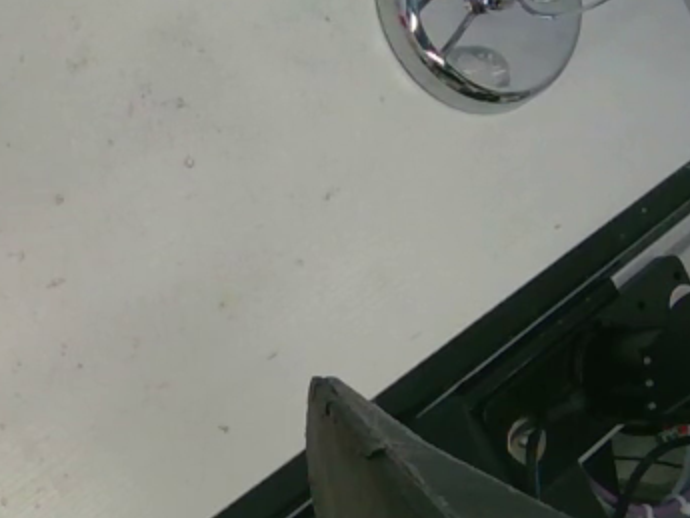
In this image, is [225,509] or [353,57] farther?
[353,57]

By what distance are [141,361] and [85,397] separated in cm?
3.7

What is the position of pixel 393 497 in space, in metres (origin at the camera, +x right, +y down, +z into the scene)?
(0.005, 0.026, 0.097)

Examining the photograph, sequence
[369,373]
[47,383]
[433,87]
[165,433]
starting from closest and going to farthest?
[47,383] < [165,433] < [369,373] < [433,87]

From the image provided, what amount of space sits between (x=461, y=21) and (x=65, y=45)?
24.9cm

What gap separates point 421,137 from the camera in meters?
0.567

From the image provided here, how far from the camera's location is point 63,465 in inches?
16.95

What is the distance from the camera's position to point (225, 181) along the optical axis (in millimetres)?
494

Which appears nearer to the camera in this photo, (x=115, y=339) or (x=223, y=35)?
(x=115, y=339)

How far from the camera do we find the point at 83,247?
447mm

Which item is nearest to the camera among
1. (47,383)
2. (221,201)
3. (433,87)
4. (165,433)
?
(47,383)

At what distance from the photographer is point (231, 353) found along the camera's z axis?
1.594 ft

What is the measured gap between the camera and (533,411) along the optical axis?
0.584 metres

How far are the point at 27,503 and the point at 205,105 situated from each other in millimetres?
240

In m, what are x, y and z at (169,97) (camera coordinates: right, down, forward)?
(-0.099, -0.091, 0.482)

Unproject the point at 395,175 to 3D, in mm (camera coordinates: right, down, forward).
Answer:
(28, -51, 554)

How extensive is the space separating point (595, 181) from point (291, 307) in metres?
0.248

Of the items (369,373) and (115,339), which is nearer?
(115,339)

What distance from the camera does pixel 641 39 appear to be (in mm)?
671

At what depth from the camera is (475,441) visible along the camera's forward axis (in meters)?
0.563

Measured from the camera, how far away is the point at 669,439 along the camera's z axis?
0.622 m

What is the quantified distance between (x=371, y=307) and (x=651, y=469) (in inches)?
9.09

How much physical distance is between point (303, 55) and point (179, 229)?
0.134 metres
